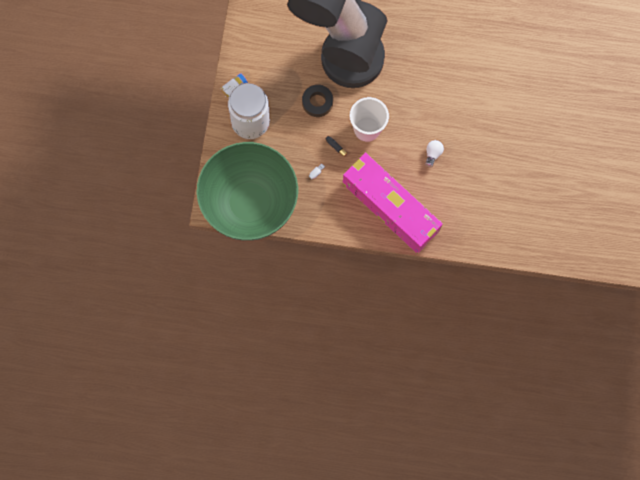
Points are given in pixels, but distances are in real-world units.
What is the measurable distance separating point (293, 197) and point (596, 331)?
1016 mm

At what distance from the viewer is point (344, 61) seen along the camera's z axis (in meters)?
2.279

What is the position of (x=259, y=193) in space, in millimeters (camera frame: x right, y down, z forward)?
(-119, -91, 2318)

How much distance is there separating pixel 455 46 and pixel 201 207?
0.626 meters

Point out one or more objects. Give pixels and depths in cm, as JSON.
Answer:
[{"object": "bulb", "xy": [433, 152], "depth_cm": 231.7}]

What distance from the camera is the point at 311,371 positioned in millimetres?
2867

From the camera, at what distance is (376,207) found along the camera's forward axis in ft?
7.433

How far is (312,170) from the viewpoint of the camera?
7.660ft

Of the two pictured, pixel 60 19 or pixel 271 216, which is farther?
pixel 60 19

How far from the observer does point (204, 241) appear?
2.943 meters

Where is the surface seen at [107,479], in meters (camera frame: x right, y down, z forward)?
(-0.505, 0.569, 2.798)

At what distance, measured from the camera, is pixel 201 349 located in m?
2.877

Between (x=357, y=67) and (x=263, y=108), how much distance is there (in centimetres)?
20.5

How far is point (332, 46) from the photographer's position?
2234 millimetres

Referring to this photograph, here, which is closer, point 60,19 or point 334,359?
point 334,359

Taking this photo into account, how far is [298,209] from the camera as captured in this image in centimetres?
231.5

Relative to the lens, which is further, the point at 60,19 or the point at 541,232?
the point at 60,19

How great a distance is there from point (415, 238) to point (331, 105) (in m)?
0.328
